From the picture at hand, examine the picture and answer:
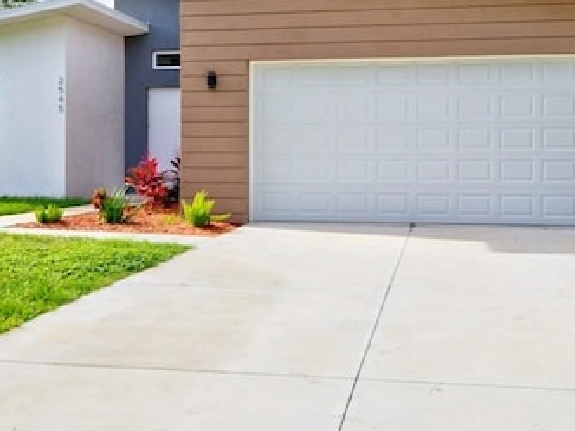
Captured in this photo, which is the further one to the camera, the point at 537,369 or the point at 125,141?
the point at 125,141

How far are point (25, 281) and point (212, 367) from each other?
2450 millimetres

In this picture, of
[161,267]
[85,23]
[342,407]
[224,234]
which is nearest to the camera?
[342,407]

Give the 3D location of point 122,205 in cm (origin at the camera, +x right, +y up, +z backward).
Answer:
(-203, 14, -889)

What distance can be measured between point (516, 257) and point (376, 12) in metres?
3.79

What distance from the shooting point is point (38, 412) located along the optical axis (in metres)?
3.04

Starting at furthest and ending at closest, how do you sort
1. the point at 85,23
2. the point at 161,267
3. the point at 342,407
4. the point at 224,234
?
the point at 85,23 > the point at 224,234 > the point at 161,267 > the point at 342,407

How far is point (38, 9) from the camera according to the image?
36.1ft

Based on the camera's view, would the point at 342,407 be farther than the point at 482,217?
No

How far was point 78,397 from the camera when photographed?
10.5 feet

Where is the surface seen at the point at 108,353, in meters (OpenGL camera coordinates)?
(-0.93, -0.71, -3.83)

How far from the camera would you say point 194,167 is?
969cm

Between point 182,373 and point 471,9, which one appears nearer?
point 182,373

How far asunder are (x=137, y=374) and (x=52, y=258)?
10.3ft

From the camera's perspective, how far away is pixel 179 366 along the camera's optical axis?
11.9 ft

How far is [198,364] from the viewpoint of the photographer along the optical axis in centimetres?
367

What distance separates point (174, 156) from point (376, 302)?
9.02 metres

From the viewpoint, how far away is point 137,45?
1340cm

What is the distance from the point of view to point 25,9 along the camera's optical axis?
11.0m

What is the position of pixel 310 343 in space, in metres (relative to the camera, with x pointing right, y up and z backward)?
(0.13, -0.70, -4.03)

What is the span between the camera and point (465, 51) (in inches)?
348

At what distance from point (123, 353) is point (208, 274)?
2.15 m

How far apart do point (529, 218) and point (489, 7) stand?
268 cm
